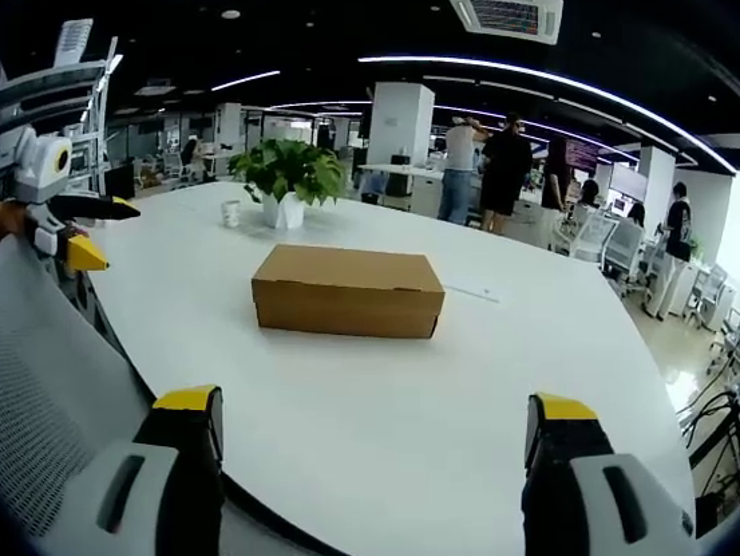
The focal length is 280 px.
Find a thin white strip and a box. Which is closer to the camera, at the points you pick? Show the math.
Thin white strip: at (379, 58), depth ≈ 360.5 cm
Box: at (331, 291), depth ≈ 41.2 cm
Compare the depths: 41.2 < 360.5
Closer to the camera: box
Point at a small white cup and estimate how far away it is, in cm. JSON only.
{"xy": [233, 205], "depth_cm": 86.3}
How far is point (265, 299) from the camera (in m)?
0.414
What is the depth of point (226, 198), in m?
1.291
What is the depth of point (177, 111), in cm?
482.5
